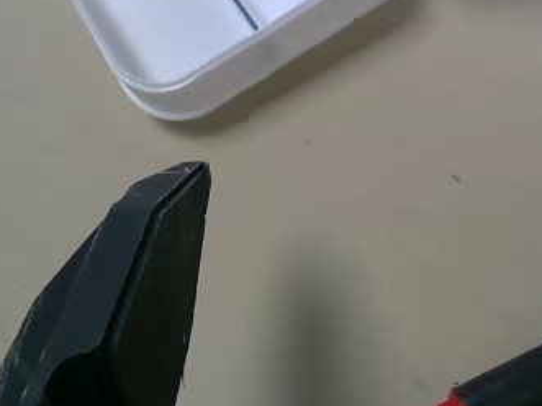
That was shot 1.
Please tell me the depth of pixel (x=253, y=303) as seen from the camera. approx. 16.0 centimetres
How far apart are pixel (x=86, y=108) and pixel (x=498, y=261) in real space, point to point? approx. 12.0 centimetres
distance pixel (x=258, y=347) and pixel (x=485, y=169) approx. 7.2 centimetres
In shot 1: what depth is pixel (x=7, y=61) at approx. 20.0 centimetres
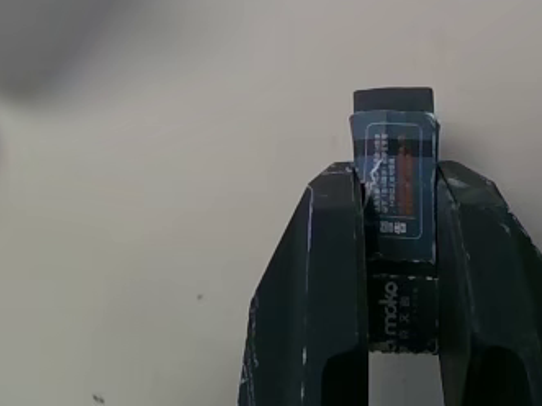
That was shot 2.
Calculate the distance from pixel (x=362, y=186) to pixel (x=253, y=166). approx. 4.5 centimetres
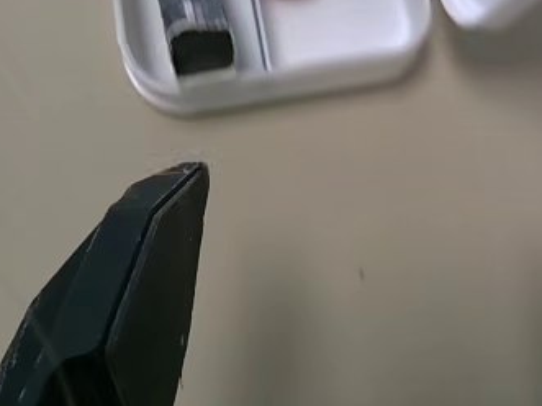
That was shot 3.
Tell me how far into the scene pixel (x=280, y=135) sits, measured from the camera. approx. 18.4 centimetres
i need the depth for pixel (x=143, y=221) approx. 9.7 centimetres
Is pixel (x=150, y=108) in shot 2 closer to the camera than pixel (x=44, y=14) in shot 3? yes
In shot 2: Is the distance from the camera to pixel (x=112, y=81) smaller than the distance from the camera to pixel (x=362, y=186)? no
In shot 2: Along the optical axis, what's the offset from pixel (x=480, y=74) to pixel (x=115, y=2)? approx. 2.3 centimetres
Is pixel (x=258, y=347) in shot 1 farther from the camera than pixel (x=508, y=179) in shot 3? no
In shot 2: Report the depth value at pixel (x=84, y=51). approx. 16.9 centimetres
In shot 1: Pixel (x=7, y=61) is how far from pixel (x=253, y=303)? approx. 10.7 centimetres
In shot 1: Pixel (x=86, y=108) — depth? approx. 18.9 centimetres
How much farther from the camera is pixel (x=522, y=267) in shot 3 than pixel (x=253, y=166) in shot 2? 2.5 centimetres
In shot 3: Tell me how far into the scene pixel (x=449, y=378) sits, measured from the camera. approx. 17.2 centimetres
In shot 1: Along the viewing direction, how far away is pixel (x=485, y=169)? approx. 16.3 centimetres
